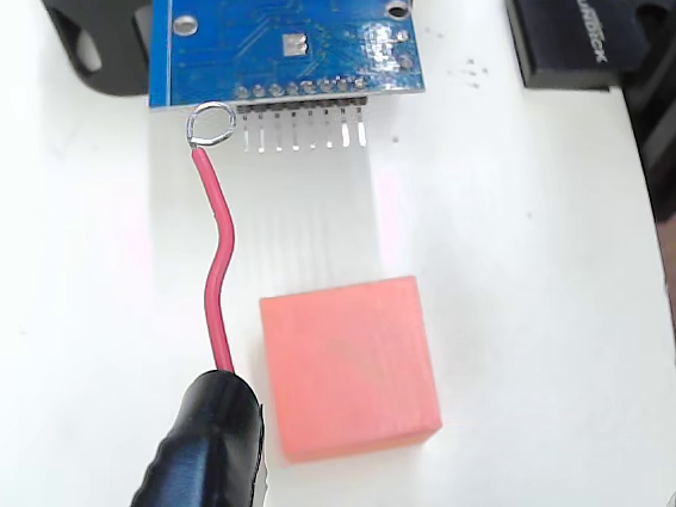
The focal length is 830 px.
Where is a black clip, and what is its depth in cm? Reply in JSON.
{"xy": [569, 35], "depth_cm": 34.0}
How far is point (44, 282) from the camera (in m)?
0.317
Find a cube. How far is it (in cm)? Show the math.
Location: (348, 365)
Edges: (271, 383), (430, 355)
Size in pixels = √((430 − 271)² + (383 − 355)²) = 161 px
Physical size ≈ 5.1 cm
Depth = focal length × physical size / size in pixels = 830 × 5.1 / 161 = 26.3 cm
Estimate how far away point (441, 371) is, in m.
0.302
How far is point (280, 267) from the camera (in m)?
0.318
